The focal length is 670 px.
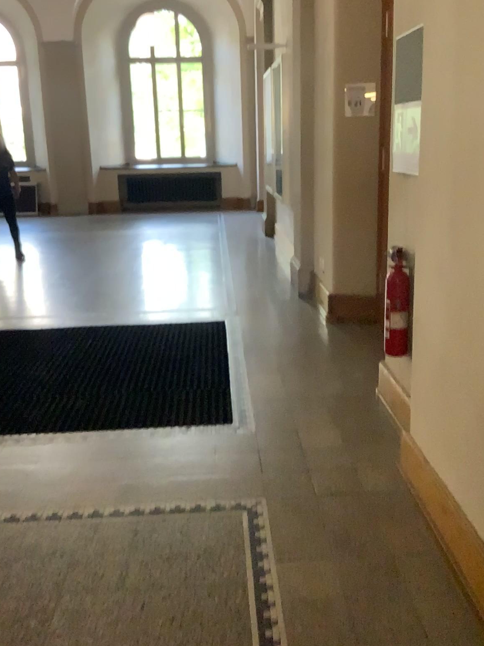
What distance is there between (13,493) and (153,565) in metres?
0.79

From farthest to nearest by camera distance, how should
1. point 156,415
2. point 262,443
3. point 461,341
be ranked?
point 156,415 → point 262,443 → point 461,341

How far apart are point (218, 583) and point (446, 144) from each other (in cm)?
161

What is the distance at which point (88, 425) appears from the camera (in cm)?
336

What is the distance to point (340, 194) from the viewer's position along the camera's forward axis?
4802 mm

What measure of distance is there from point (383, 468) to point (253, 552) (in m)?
0.80

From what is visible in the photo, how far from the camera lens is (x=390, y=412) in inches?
131

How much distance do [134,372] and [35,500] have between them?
1425 millimetres

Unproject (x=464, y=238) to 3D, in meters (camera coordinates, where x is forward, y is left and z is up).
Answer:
(2.03, -0.68, 0.26)

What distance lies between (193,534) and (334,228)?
2890 millimetres

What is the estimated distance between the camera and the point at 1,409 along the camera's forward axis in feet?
11.8

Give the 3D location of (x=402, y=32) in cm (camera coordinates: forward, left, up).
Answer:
(293, -72, 130)

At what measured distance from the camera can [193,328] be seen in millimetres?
4799

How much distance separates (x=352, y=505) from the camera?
2596 mm

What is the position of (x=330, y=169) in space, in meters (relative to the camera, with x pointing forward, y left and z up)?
(4.73, -0.64, 1.10)

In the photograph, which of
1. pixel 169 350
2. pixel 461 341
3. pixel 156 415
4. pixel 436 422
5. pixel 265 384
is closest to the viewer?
pixel 461 341

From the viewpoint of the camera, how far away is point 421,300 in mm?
2636

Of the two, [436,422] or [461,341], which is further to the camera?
[436,422]

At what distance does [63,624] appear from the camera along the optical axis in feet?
6.62

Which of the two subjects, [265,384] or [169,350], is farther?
[169,350]

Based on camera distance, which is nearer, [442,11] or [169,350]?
[442,11]

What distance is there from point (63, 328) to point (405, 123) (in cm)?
299

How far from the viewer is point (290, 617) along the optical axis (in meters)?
2.02
